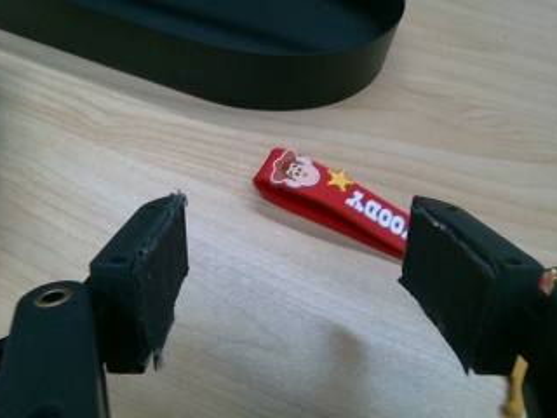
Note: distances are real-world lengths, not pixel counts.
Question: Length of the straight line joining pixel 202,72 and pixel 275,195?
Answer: ~69 mm.

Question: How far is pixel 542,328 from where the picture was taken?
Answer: ~65 mm.

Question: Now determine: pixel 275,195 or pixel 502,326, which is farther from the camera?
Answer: Pixel 275,195.

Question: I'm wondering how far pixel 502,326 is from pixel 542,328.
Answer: ~7 mm.

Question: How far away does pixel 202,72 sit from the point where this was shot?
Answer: ~169 mm.

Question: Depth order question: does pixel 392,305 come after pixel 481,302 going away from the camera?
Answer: Yes.

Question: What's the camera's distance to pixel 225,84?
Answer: ~171 mm.

